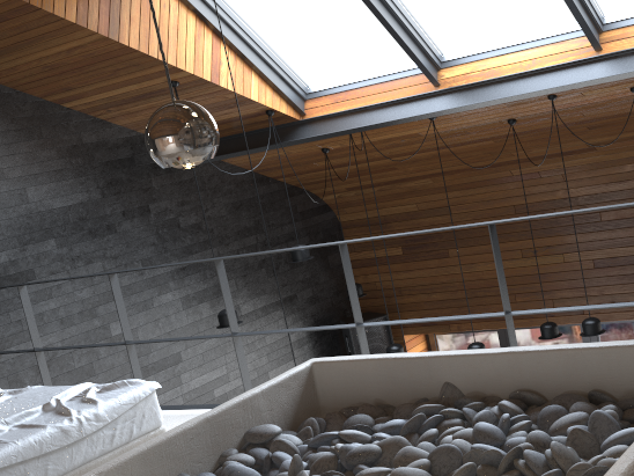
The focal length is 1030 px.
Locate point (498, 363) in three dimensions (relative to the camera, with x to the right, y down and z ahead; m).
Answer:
(0.68, 0.47, 3.80)

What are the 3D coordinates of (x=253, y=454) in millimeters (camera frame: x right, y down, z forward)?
(-233, 801, 3790)

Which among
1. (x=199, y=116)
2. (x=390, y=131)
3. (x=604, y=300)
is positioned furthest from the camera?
(x=604, y=300)

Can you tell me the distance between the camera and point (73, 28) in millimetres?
6921

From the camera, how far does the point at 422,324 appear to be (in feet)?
35.9

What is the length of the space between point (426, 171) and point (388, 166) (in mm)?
416

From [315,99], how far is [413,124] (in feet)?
2.78

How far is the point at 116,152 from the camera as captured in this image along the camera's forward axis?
884cm

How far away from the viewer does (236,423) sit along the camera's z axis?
3.91 m

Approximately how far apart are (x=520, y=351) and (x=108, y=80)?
4965 mm

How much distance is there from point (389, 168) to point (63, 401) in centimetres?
604

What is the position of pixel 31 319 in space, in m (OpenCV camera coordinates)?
(-2.01, 0.58, 7.42)

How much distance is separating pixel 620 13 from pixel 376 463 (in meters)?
4.71

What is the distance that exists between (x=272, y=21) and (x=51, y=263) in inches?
99.7

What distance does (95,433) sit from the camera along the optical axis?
4.11m

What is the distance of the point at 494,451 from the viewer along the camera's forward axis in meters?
3.09

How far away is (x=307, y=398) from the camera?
14.0ft

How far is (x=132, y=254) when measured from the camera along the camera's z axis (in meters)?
8.84

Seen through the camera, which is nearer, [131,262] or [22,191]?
[22,191]

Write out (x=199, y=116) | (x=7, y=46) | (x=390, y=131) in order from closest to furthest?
1. (x=199, y=116)
2. (x=7, y=46)
3. (x=390, y=131)

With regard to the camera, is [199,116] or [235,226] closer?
[199,116]

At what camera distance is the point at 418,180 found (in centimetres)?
1027

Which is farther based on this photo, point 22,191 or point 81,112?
point 81,112
